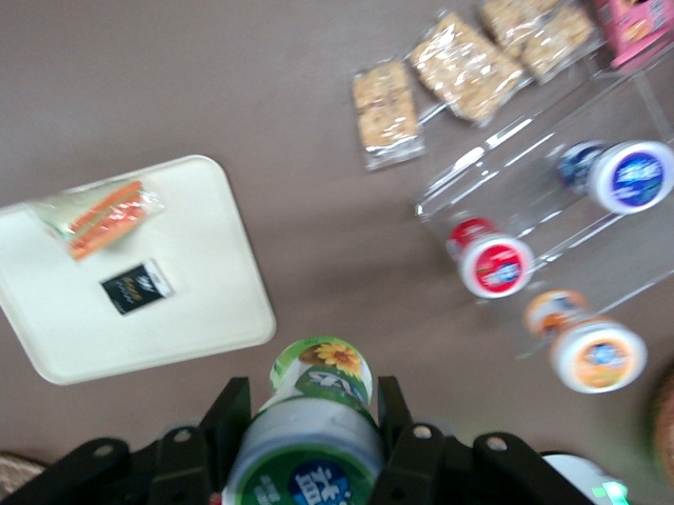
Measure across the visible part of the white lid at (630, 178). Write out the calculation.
Actual size ~ 5.6 cm
Opposite edges: (630, 142), (630, 213)
Size in the image = 213 - 142 = 71 px
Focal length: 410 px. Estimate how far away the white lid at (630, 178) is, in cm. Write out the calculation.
Depth = focal length * actual size / size in the image = 410 * 5.6 / 71 = 32.3 cm
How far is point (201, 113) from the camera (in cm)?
48.8
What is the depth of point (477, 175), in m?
0.49
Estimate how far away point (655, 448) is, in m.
0.58
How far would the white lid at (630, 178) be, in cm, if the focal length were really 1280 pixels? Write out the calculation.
Depth = focal length * actual size / size in the image = 1280 * 5.6 / 71 = 101.0 cm
